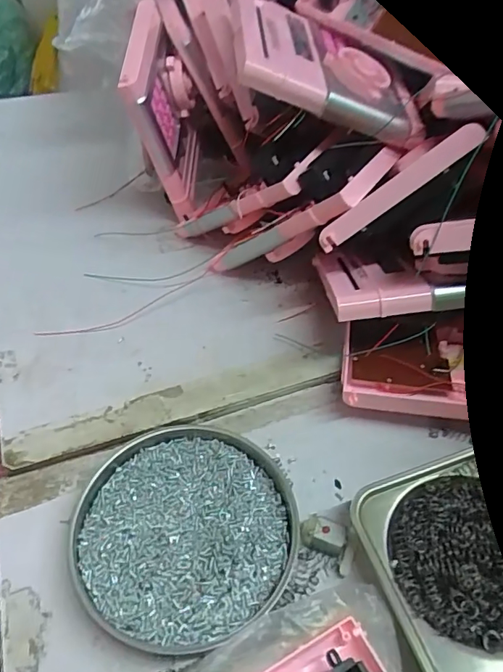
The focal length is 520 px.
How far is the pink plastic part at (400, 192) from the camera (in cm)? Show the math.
Edges: (319, 244), (483, 128)
True span ≈ 14.1 cm
Span in pixels = √((483 − 319)² + (244 − 128)²) = 201 px
Distance from the camera = focal length × true span / span in pixels = 520 × 14.1 / 201 = 36.5 cm
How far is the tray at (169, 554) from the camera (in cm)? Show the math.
Edges: (69, 540), (299, 540)
True span ≈ 14.4 cm
Span in pixels = 299 − 69 = 230 px
Distance from the camera = focal length × true span / span in pixels = 520 × 14.4 / 230 = 32.6 cm
